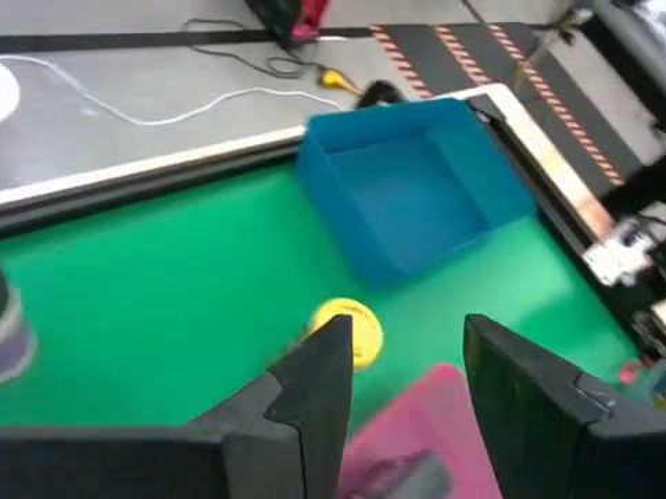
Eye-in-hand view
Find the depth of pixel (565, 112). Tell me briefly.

270.5 cm or so.

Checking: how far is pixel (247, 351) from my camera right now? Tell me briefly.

The depth is 38.6 cm.

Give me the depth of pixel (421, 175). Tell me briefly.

The camera is 58.2 cm from pixel (421, 175).

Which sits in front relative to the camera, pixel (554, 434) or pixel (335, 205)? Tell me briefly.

Looks like pixel (554, 434).

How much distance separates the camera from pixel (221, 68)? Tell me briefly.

Its depth is about 175.1 cm.

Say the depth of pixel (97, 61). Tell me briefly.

Approximately 154.5 cm.

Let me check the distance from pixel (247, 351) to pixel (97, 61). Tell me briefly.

152.8 cm

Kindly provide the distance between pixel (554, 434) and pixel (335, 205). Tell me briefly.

Roughly 39.8 cm in a straight line.

